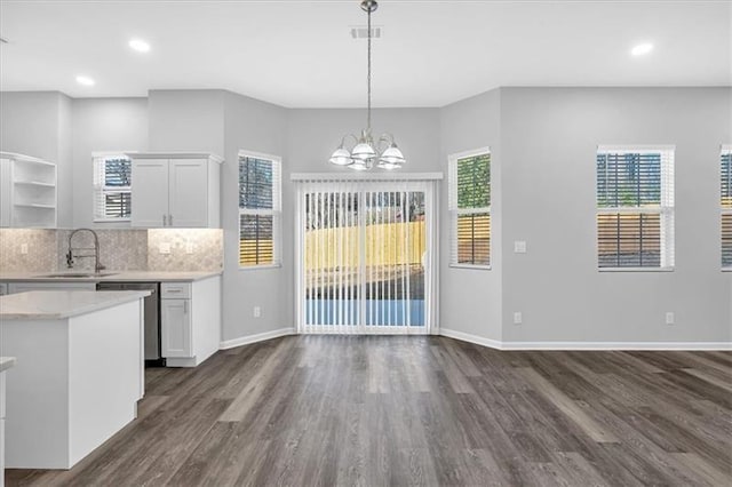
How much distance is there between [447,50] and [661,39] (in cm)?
192

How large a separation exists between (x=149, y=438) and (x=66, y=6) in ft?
10.9

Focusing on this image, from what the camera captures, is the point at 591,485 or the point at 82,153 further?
the point at 82,153

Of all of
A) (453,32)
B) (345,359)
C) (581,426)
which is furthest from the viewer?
(345,359)

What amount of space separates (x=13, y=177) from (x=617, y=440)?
611 centimetres

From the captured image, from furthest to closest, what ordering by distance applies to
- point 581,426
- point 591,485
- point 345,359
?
point 345,359 → point 581,426 → point 591,485

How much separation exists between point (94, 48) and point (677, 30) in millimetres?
5333

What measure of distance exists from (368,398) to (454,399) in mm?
693

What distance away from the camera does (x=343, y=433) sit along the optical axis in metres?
2.90

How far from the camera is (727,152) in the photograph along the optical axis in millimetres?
5160

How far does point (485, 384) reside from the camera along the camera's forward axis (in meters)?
3.88

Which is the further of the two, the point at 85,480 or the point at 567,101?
the point at 567,101

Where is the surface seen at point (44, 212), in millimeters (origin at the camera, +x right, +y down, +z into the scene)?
(-3787, -370, 5109)

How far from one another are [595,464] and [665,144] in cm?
419

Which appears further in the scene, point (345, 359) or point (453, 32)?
point (345, 359)

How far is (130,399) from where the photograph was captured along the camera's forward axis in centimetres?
308

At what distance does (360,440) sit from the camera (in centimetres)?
280

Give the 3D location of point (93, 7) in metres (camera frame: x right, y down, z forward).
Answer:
(-2.15, -1.86, 3.42)

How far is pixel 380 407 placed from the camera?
11.0ft

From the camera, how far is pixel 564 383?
12.8 feet

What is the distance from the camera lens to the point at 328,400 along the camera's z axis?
350 centimetres

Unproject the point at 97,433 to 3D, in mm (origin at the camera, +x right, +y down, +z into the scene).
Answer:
(-1664, 1182, 2695)

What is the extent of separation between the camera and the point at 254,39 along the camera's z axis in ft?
12.9
